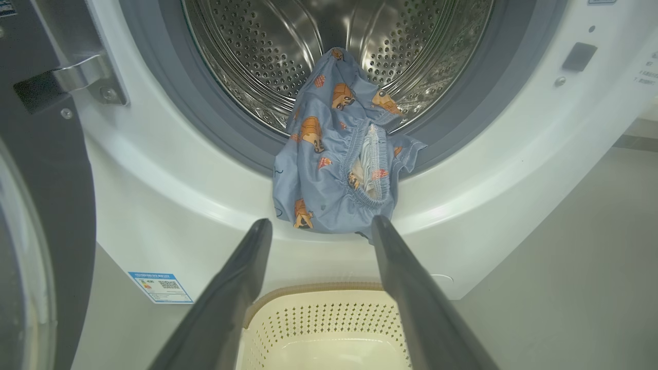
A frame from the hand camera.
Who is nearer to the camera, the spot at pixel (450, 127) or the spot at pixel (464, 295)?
The spot at pixel (450, 127)
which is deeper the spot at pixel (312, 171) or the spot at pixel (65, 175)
The spot at pixel (312, 171)
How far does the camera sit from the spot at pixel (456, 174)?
Roughly 28.2 cm
